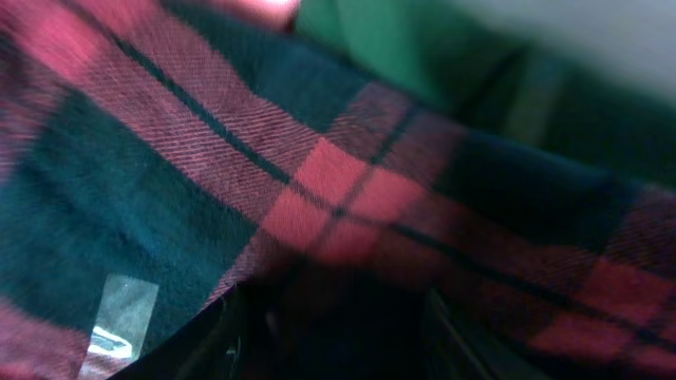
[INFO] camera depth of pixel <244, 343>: 9 cm
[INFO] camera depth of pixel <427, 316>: 9 cm
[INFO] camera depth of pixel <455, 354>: 7 cm
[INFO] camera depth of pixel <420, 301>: 10 cm
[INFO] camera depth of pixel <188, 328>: 7 cm
